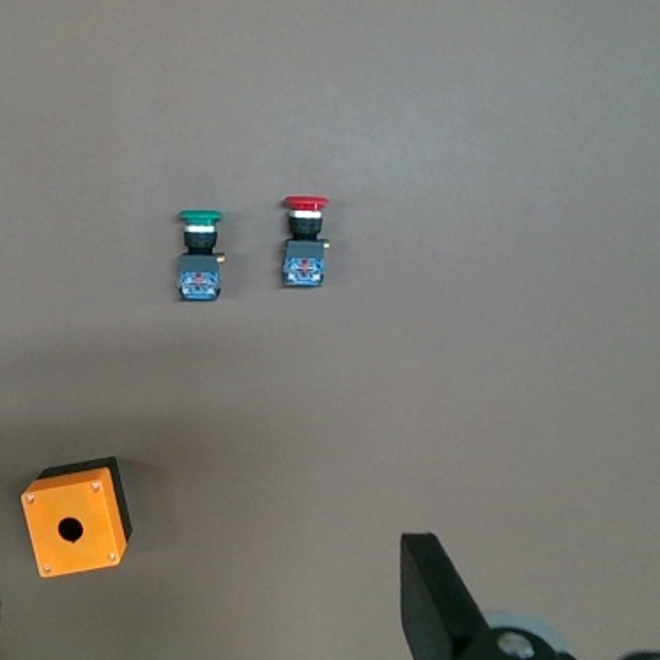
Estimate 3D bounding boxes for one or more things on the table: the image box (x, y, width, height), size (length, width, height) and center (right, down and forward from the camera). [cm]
orange box: [21, 457, 110, 122]; [8.5, 8.1, 6.5]; [-22.0, 16.3, 60.3] cm

